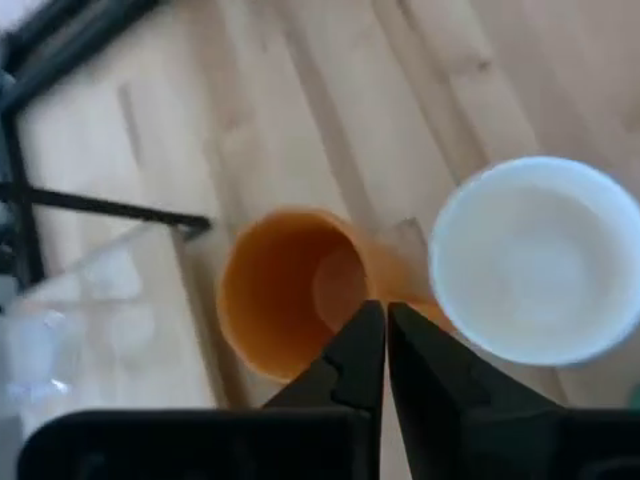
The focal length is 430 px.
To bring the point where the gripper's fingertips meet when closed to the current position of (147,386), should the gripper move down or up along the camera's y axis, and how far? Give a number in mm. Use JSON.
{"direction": "down", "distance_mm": 84}

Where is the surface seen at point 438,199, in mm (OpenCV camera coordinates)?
(78, -27, 279)

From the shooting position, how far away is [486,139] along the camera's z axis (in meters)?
0.269

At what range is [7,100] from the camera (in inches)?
18.41

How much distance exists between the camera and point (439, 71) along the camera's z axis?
0.938ft

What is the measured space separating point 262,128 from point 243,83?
0.147 feet

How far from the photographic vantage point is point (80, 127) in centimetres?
43.8

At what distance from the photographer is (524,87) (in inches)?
10.28

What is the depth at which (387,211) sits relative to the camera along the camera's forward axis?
294 millimetres

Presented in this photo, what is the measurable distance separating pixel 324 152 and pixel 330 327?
126 millimetres

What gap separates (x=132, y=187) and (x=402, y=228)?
254 millimetres

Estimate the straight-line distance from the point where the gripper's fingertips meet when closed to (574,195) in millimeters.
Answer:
125

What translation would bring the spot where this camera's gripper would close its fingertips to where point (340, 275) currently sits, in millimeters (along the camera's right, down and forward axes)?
(-2, 4, 185)

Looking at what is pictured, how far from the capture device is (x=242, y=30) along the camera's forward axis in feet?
1.187

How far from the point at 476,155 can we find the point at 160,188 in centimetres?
26.6

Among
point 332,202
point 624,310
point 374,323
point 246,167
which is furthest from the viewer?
point 246,167

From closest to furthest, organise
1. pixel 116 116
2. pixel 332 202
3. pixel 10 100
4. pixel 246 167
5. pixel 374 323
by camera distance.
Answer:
pixel 374 323 → pixel 332 202 → pixel 246 167 → pixel 116 116 → pixel 10 100

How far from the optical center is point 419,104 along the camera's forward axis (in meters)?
0.290

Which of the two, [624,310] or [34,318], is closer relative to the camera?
[624,310]

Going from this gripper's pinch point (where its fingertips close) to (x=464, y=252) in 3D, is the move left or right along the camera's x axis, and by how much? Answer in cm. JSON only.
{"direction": "right", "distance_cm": 5.0}

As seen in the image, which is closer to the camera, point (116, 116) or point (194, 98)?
point (194, 98)

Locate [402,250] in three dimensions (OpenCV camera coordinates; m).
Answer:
(0.055, 0.007, 0.287)

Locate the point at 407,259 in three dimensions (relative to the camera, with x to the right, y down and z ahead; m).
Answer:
(0.058, 0.013, 0.284)

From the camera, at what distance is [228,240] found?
1.145 feet

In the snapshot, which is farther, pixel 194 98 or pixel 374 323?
pixel 194 98

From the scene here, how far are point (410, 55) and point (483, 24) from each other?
0.165ft

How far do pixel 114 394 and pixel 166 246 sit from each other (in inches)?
4.67
